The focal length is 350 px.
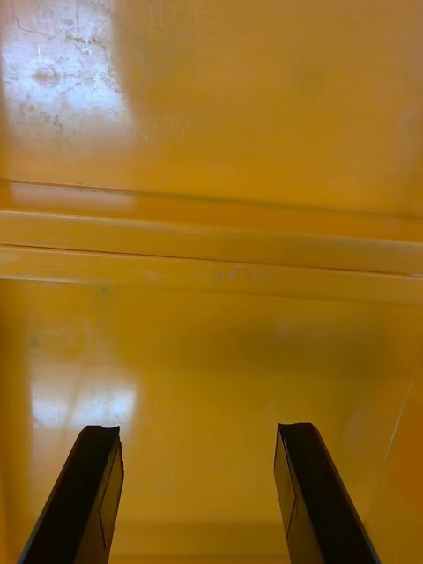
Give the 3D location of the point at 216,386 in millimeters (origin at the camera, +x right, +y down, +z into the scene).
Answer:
(9, 80, 245)

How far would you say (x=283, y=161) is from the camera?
0.20 meters

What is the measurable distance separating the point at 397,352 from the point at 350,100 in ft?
0.56

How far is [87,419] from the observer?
0.25m

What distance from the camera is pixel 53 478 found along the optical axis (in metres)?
0.26

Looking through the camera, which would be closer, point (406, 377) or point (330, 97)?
point (330, 97)

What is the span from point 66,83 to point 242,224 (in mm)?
123

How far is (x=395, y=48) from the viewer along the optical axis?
18.5 cm

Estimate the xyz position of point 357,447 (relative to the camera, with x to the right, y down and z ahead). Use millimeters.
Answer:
(121, 137, 270)

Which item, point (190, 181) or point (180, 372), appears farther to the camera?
point (180, 372)

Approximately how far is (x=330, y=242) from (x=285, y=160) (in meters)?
0.07

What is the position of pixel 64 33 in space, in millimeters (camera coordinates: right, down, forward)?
(-71, -123, 175)

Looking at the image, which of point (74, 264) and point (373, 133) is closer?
point (74, 264)

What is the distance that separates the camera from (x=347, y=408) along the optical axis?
10.13 inches

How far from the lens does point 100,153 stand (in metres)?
0.19

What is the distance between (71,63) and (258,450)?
0.932 ft

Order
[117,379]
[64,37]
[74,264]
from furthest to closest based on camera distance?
[117,379] > [64,37] > [74,264]

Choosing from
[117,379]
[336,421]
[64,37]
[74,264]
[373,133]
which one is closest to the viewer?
[74,264]

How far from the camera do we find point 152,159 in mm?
197

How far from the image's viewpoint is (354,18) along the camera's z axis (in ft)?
0.59

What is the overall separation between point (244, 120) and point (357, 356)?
6.91 inches

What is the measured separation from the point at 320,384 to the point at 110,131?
217mm

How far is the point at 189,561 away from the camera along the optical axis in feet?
0.97
